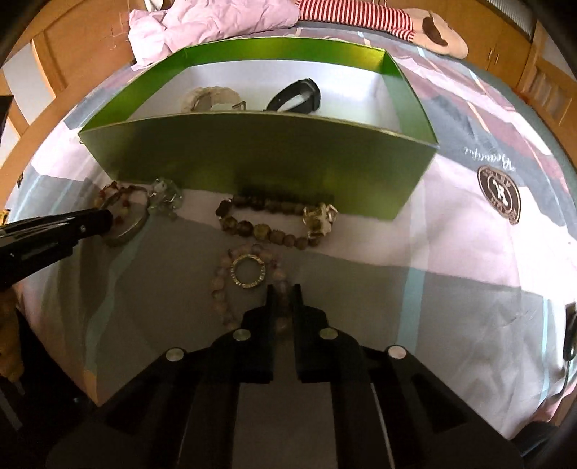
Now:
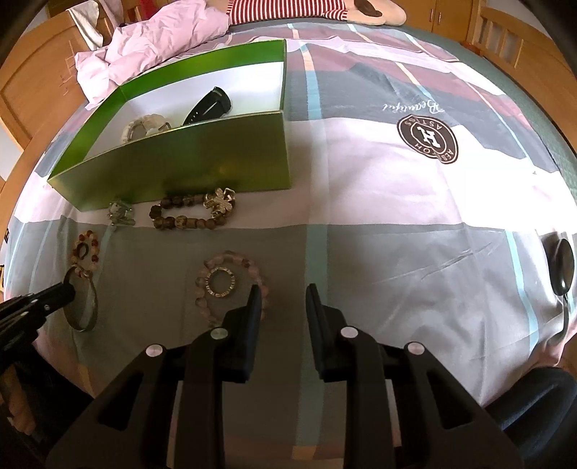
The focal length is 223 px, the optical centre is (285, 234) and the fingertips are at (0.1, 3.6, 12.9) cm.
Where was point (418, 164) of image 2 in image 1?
[494, 221]
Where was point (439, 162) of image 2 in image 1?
[508, 222]
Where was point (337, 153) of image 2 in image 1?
[431, 193]
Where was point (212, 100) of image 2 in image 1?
[300, 93]
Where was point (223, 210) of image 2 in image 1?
[325, 232]
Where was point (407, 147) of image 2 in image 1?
[485, 199]
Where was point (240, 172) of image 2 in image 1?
[341, 188]
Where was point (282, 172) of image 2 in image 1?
[394, 202]
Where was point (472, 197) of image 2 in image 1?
[527, 261]
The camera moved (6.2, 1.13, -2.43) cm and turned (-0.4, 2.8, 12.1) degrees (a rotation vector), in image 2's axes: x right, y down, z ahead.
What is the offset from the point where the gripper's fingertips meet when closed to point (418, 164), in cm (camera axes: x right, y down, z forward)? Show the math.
Match in image 1: (494, 221)
Lens distortion: too large to triangulate
Estimated depth: about 18.0 cm
Right of the camera: about 13.0 cm
Down from the camera: about -6.8 cm
From the fingertips = (right, down, depth) - fingertips = (13.0, -6.8, 18.0) - (0.1, 3.6, 12.9) = (12.9, -10.4, 5.1) cm
Between the fingers? no
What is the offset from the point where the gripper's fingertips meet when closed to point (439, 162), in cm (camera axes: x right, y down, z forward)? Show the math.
Match in image 1: (508, 222)
Lens distortion: too large to triangulate
Estimated depth: about 18.0 cm
Right of the camera: about 15.8 cm
Down from the camera: about -7.5 cm
From the fingertips = (right, down, depth) - fingertips = (15.8, -7.5, 18.0) - (0.1, 3.6, 12.9) = (15.7, -11.1, 5.1) cm
Between the fingers? no
